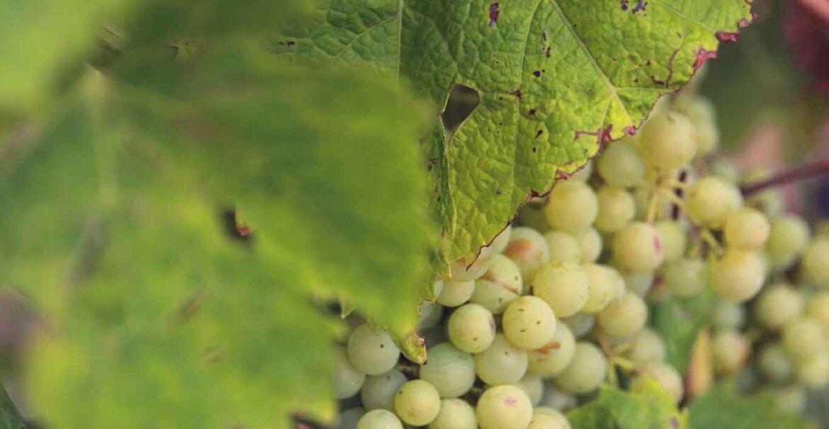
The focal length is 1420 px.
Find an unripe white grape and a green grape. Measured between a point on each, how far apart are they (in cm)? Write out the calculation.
Unripe white grape: pixel (562, 287), depth: about 32.7 cm
Green grape: pixel (667, 141), depth: about 35.3 cm
Gap in the image plane: about 4.5 cm
Depth gap = 35.3 - 32.7 = 2.6 cm
Distance = sqrt(gap in the image plane^2 + depth gap^2) = sqrt(4.5^2 + 2.6^2) = 5.2 cm
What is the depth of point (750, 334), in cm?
42.8
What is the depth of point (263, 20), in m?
0.241
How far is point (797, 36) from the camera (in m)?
0.466
